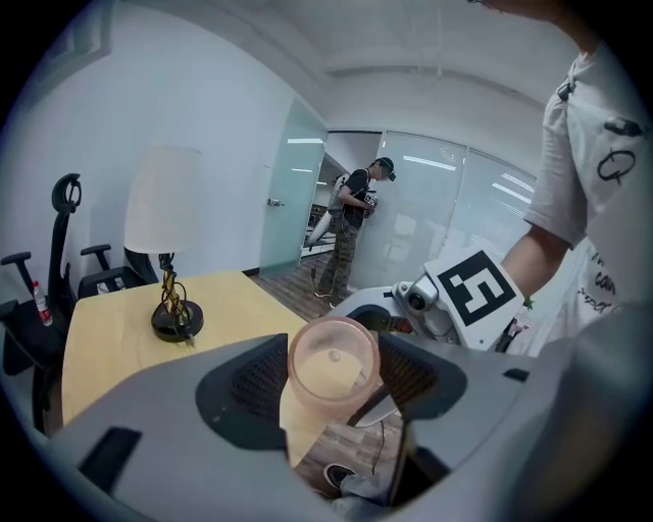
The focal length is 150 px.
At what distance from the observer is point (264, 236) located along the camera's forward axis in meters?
1.87

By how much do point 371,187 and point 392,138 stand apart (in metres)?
0.74

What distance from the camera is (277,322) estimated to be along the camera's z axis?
1.327 feet

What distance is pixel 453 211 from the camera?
150.5 cm

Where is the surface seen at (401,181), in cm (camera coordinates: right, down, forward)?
(88.6, -97.6, 171.3)

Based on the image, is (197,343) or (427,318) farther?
(197,343)

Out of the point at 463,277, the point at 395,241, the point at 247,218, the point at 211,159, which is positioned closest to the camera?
the point at 463,277

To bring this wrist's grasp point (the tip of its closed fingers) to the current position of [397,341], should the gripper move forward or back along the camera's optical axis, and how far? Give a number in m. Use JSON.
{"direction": "back", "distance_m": 0.034}

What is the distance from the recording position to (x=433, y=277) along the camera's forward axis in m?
0.12

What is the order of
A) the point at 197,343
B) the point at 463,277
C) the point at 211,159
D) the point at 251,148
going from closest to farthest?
1. the point at 463,277
2. the point at 197,343
3. the point at 211,159
4. the point at 251,148

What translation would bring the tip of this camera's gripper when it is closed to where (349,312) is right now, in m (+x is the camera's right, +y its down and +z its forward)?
(0.012, 0.004, 0.051)

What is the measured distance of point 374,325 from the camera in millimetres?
163

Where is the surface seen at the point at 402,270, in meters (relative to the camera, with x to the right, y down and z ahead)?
(0.928, 0.142, 1.884)

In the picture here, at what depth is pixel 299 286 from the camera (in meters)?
2.10

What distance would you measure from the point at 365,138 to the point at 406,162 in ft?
3.23

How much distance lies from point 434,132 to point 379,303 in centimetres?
242.6

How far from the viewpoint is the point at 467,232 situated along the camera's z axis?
1.47 metres

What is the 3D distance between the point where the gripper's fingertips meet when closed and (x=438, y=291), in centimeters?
8.9

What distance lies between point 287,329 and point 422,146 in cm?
234.0

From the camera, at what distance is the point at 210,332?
28.9cm

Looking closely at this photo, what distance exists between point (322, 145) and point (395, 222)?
1.62m

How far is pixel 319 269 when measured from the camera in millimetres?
2834

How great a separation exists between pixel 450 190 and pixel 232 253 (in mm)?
2645

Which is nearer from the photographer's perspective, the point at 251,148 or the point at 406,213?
the point at 251,148

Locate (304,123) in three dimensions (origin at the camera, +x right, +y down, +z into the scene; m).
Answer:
(-0.342, -1.788, 1.623)

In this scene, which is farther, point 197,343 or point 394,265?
point 394,265

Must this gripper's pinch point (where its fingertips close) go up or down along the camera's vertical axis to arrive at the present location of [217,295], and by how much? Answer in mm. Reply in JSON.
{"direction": "down", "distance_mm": 59}
